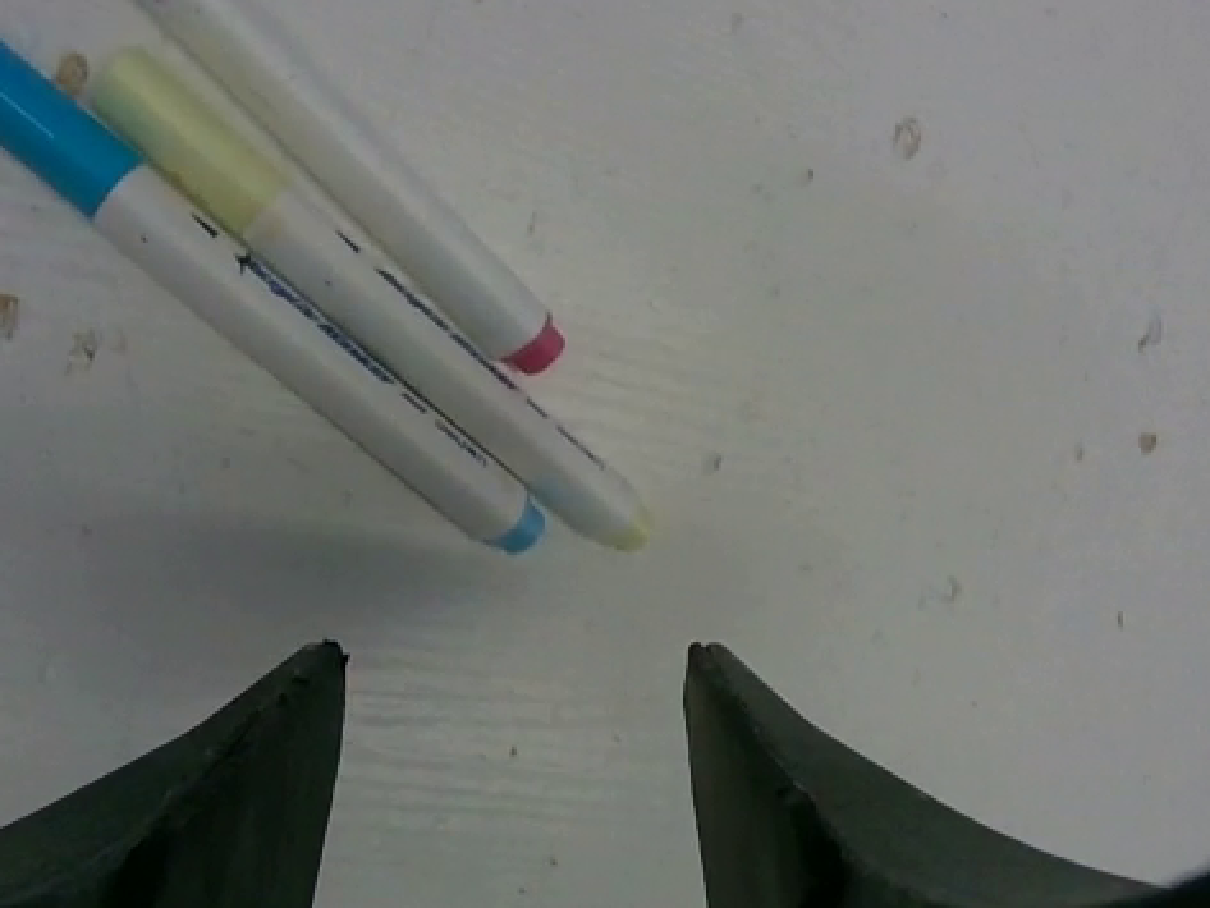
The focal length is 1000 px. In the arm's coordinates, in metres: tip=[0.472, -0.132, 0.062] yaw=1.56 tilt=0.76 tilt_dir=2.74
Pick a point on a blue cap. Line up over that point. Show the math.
Blue cap: at (14, 113)
Spot straight below the gripper: (451, 587)
Error right in the picture ~ -0.069 m
Error up in the picture ~ 0.080 m
Picture right, in the arm's axes = (cos(yaw), sin(yaw)) = (cos(1.56), sin(1.56)) = (0.011, 1.000)
Picture up, in the arm's axes = (-sin(yaw), cos(yaw)) = (-1.000, 0.011)
Move = error right * picture right + error up * picture up = -0.069 * (0.011, 1.000) + 0.080 * (-1.000, 0.011) = (-0.081, -0.068) m
New position = tip + move = (0.472, -0.132) + (-0.081, -0.068) = (0.391, -0.200) m
Distance to move = sqrt((-0.081)**2 + (-0.068)**2) = 0.106 m
Lined up already (within 0.02 m)? 0.106 >= 0.02, so no
